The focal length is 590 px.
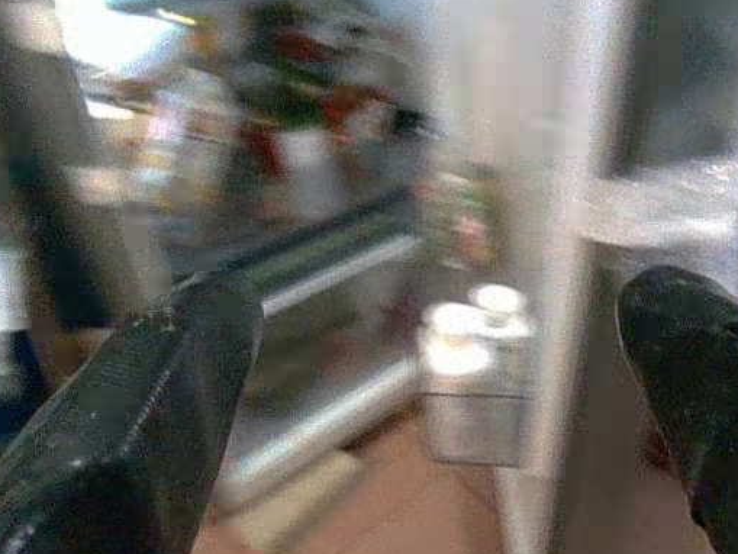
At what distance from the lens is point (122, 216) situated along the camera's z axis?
1.920 feet

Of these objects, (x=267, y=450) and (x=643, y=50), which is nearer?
(x=643, y=50)

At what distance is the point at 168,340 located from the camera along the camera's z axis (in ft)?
0.233

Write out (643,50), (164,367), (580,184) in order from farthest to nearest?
(580,184)
(643,50)
(164,367)

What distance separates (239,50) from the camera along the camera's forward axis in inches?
35.37

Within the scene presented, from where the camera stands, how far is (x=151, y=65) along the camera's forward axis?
0.697 metres

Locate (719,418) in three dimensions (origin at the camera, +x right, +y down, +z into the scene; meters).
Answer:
(0.044, 0.018, 0.071)

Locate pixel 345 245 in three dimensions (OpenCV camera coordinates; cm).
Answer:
(-3.5, -4.8, 91.2)

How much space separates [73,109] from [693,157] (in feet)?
1.621

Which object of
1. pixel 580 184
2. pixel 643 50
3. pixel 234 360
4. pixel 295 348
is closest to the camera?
pixel 234 360

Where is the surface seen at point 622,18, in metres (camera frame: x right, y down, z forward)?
(0.125, -0.128, 0.279)

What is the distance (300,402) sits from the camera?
892 millimetres

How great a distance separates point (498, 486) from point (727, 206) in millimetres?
718

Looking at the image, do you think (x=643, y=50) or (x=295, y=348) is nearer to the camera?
(x=643, y=50)

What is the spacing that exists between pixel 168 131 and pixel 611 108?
57.2 centimetres

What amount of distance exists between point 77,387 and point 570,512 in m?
0.493

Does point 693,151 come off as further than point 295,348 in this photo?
No

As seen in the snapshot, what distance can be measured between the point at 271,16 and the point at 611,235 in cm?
74.5

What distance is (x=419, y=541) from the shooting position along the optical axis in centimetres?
87.0

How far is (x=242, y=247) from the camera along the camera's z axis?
2.793 ft

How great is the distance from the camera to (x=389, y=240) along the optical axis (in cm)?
90.0

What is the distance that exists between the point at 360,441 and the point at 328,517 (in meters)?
0.145

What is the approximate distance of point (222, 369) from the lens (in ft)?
0.274
